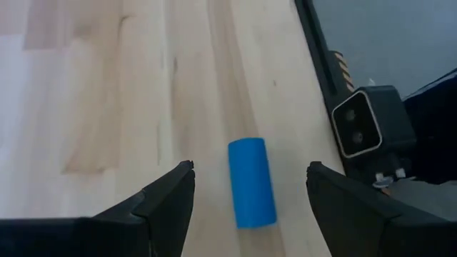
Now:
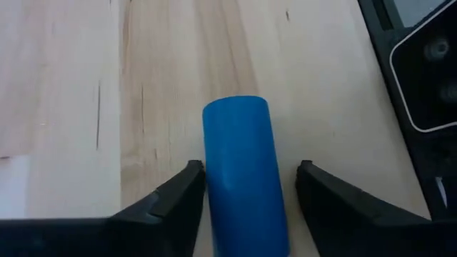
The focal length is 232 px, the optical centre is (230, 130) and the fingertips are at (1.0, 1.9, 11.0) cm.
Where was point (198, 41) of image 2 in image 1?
[220, 100]
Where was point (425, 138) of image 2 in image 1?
[350, 161]
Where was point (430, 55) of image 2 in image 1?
[349, 117]
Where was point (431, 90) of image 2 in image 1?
[349, 136]
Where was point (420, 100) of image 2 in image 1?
[346, 141]
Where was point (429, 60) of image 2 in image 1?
[348, 119]
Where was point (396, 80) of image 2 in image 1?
[336, 127]
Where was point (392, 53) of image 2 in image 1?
[334, 111]
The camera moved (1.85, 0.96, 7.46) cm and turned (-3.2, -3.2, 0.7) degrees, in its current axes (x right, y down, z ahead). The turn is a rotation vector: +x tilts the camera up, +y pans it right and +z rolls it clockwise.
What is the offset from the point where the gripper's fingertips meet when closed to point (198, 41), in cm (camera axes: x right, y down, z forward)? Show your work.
In image 1: (220, 100)
Lens distortion: small
With the camera's turn undone = (220, 100) rotated by (3.2, 3.2, -0.7) degrees = (232, 87)
Disparity in y = 87 - 41 = 46 px
Pixels from centre = 87 - 130 = -43 px
Depth = (focal length · move down - pixels from centre · move ahead) / disparity = (232 · 0.96 - (-43) · 7.46) / 46 = (222.72 - (-320.78)) / 46 = 543.5 / 46 = 11.8 cm
Right of the camera = (x - centre x) · depth / focal length = (198 - 230) · 11.8 / 232 = -1.6 cm
Down from the camera = (y - centre y) · depth / focal length = (41 - 130) · 11.8 / 232 = -4.5 cm
From the fingertips = (right, down, depth) - fingertips = (-1.6, -4.5, 11.8) - (1.0, 1.9, 11.0) = (-2.6, -6.4, 0.8) cm
Would closing now pinch that exact spot? no
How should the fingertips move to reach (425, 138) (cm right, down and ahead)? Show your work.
In image 1: (350, 161)
Lens distortion: small
With the camera's turn undone = (350, 161) rotated by (3.2, 3.2, -0.7) degrees = (366, 147)
Disparity in x = 366 - 425 = -59 px
Pixels from centre = 366 - 230 = 136 px
Depth = (focal length · move right - pixels from centre · move ahead) / disparity = (232 · 1.85 - 136 · 7.46) / (-59) = (429.2 - 1014.56) / (-59) = -585.36 / (-59) = 9.9 cm
Right of the camera = (x - centre x) · depth / focal length = (425 - 230) · 9.9 / 232 = 8.3 cm
Down from the camera = (y - centre y) · depth / focal length = (138 - 130) · 9.9 / 232 = 0.3 cm
From the fingertips = (right, down, depth) - fingertips = (8.3, 0.3, 9.9) - (1.0, 1.9, 11.0) = (7.3, -1.6, -1.1) cm
Would closing now pinch that exact spot? no
